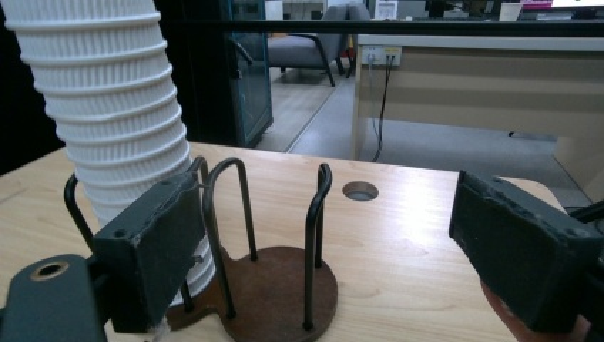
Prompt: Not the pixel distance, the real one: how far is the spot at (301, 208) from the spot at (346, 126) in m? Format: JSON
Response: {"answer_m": 1.97}

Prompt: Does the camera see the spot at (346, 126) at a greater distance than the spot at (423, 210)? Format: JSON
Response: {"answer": true}

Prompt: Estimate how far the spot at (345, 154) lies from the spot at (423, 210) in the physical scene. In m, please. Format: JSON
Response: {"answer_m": 1.53}

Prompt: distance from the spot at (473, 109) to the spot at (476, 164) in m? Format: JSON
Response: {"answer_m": 0.50}

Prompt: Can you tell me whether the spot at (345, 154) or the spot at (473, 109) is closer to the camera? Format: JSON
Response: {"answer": "spot at (473, 109)"}

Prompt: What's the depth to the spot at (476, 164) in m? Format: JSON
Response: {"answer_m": 1.77}

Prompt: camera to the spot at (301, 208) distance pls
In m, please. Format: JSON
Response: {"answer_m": 0.40}

